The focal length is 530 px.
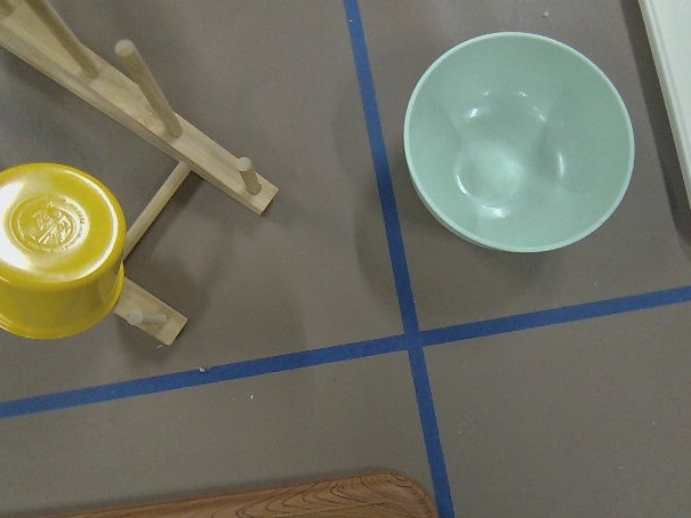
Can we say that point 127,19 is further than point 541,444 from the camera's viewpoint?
Yes

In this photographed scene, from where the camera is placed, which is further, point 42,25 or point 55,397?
point 55,397

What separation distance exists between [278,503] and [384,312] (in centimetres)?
13.3

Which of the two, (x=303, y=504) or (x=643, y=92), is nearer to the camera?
(x=303, y=504)

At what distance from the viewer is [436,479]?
0.33 metres

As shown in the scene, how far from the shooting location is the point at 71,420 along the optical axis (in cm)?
32.9

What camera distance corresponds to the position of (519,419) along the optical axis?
0.34 meters

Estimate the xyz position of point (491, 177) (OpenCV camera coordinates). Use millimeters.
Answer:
(96, -54, 350)

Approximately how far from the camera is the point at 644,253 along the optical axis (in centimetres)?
35.5

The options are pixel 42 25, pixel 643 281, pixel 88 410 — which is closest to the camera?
pixel 42 25

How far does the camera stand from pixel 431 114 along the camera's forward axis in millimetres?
326

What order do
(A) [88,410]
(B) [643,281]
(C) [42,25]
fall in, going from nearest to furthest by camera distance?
(C) [42,25] → (A) [88,410] → (B) [643,281]

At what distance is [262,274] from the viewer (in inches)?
13.67

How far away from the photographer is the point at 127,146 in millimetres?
356

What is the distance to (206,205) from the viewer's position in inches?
13.90

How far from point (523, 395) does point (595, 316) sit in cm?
7.1

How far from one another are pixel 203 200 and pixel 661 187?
31.0 cm

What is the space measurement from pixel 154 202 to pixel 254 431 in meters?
0.16

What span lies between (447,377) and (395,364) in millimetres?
34

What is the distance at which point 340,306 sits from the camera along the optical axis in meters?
0.34

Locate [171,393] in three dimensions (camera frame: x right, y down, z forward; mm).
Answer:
(-110, 85, 333)

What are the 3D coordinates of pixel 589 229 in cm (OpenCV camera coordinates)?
(13.6, -1.6, 29.7)

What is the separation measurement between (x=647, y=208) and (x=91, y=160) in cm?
37.4
